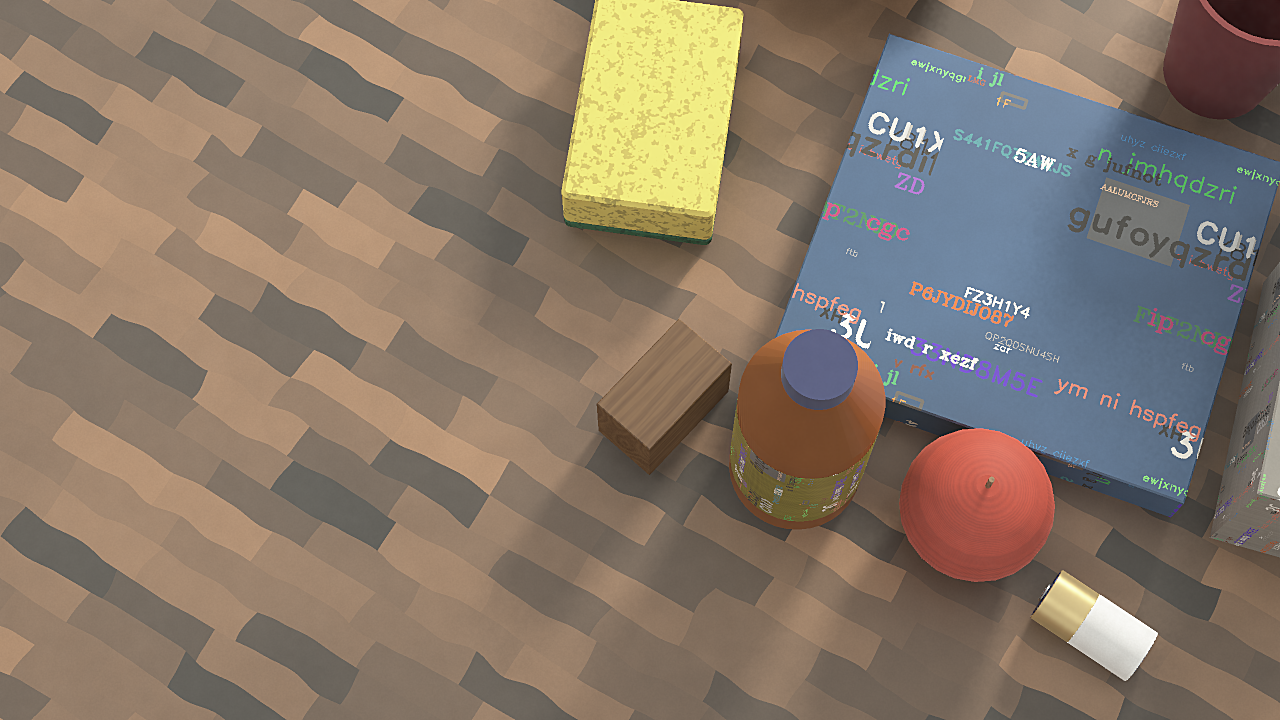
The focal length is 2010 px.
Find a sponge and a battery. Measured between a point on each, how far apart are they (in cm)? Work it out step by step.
Sponge: at (652, 119), depth ≈ 95.6 cm
Battery: at (1094, 625), depth ≈ 88.8 cm
Difference in the image plane ≈ 30.2 cm
Depth difference = 95.6 - 88.8 = 6.8 cm
Total distance = √(difference in the image plane² + depth difference²) = √(30.2² + 6.8²) = 31.0 cm
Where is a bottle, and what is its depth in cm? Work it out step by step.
Position in the image: (804, 427)
Edge pixels: (736, 406), (871, 451)
Apparent size = √((871 - 736)² + (451 - 406)²) = 142 px
Real size ≈ 5.9 cm
Depth = focal length × real size / apparent size = 2010 × 5.9 / 142 = 83.5 cm
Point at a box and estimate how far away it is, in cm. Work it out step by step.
Position in the image: (1037, 268)
Edge pixels: (824, 207), (1231, 341)
Apparent size = √((1231 - 824)² + (341 - 207)²) = 428 px
Real size ≈ 19.8 cm
Depth = focal length × real size / apparent size = 2010 × 19.8 / 428 = 93.0 cm
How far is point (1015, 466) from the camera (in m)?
0.876
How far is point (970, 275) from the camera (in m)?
0.942
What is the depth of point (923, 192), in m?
0.956
